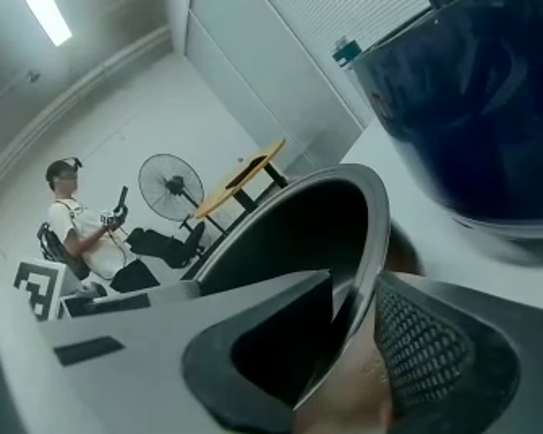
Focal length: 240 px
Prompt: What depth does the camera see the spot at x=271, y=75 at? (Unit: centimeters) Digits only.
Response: 189.5

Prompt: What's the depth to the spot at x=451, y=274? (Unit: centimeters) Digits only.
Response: 19.9

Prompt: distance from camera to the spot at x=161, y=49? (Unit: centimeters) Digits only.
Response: 300.9

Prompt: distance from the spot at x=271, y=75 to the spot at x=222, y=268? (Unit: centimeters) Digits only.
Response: 205.6

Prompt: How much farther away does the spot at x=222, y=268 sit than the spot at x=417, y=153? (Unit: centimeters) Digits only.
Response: 10.3

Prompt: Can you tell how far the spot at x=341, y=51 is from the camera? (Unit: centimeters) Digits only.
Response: 45.4

